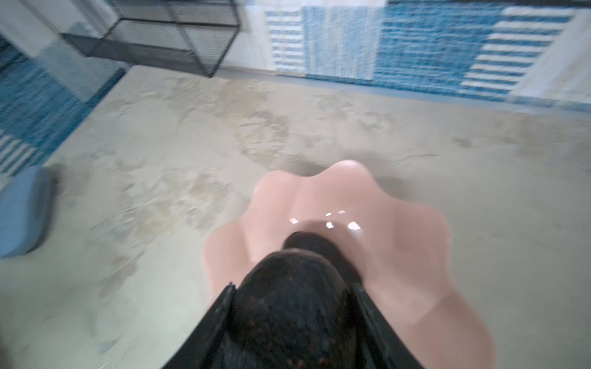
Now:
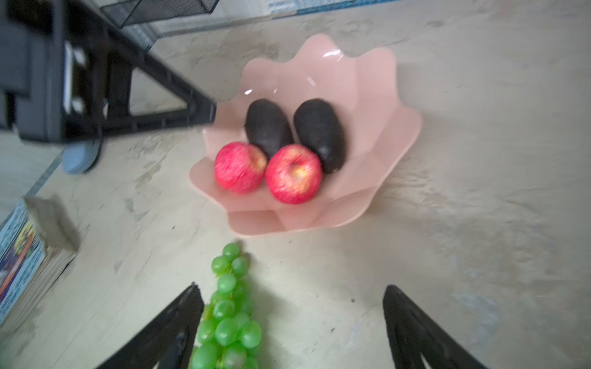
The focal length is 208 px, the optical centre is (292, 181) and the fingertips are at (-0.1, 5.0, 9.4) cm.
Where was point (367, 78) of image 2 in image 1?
[408, 228]
